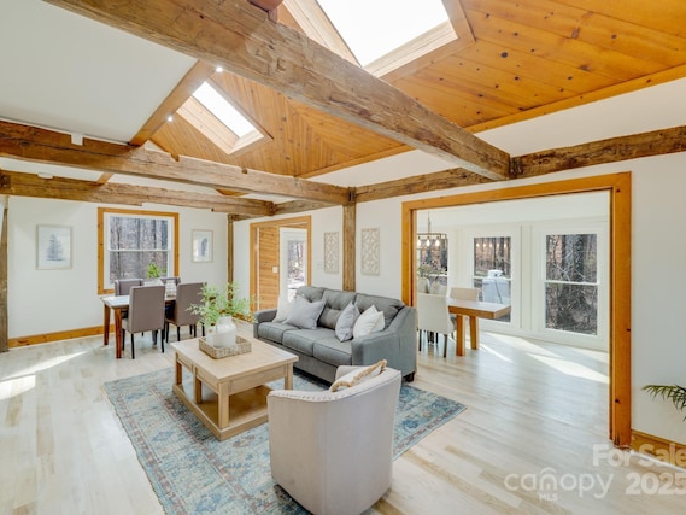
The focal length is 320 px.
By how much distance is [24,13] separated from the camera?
4.18 ft

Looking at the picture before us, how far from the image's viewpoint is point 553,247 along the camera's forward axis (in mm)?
5404

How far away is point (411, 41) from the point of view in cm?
255

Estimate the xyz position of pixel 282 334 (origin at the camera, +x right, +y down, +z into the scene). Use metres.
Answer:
(-0.76, 0.96, 3.97)

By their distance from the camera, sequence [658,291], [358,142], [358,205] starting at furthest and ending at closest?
[358,205] → [358,142] → [658,291]

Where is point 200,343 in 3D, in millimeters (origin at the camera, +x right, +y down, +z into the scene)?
(-1415, 847, 3134)

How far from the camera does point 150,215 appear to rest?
19.7ft

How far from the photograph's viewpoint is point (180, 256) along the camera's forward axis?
6.41 metres

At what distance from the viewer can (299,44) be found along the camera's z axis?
1.31m

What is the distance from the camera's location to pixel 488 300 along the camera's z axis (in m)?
6.01

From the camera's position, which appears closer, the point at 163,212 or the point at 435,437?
the point at 435,437

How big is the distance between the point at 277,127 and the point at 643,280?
12.4 ft

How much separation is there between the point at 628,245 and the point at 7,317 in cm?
739

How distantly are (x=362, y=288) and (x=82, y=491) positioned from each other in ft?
10.8

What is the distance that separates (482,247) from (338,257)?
297 cm

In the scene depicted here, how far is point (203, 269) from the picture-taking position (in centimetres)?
681

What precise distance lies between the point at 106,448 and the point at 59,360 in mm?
2717

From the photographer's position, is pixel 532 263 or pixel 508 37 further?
pixel 532 263

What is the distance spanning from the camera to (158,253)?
20.3ft

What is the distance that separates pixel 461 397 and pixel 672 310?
178cm

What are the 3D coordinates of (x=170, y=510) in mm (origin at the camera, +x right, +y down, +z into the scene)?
(-982, 1437, 1790)

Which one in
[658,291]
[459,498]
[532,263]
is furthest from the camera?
[532,263]

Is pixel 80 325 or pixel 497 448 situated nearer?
pixel 497 448
